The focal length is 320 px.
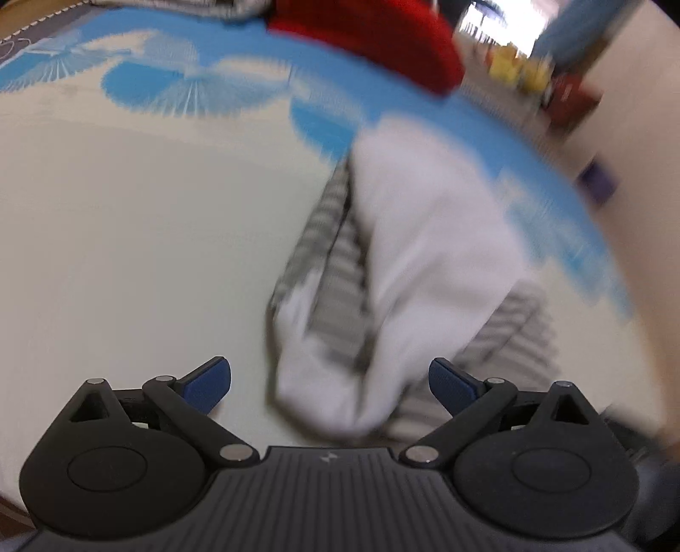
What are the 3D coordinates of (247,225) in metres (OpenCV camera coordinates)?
(-0.071, -0.048, 0.252)

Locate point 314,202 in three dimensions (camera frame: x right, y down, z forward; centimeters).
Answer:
(-1.8, -7.7, 29.8)

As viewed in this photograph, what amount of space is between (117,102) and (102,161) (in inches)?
5.08

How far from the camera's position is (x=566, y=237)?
25.50 inches

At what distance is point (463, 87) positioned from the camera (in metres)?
1.139

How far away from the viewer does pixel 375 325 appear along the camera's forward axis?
18.1 cm

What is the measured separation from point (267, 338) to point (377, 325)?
0.238ft

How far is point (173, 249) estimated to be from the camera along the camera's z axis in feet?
0.692

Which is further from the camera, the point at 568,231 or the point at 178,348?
the point at 568,231

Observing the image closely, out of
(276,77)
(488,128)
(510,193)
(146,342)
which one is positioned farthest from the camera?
(488,128)

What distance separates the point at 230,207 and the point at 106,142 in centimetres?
16.5

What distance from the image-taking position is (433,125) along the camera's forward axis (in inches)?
24.79

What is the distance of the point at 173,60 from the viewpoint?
0.378 m

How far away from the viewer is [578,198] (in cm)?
110.8

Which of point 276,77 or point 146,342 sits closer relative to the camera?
point 146,342

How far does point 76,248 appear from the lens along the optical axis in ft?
0.573

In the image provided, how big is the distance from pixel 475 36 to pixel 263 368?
2184 mm

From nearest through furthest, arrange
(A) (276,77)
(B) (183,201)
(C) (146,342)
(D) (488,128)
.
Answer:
(C) (146,342)
(B) (183,201)
(A) (276,77)
(D) (488,128)

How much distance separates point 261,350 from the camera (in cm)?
19.6

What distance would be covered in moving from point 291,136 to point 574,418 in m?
0.383

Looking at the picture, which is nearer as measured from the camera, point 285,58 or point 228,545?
point 228,545

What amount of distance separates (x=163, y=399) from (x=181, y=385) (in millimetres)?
19

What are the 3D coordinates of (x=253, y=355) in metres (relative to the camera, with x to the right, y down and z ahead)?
(-0.051, 0.045, 0.192)
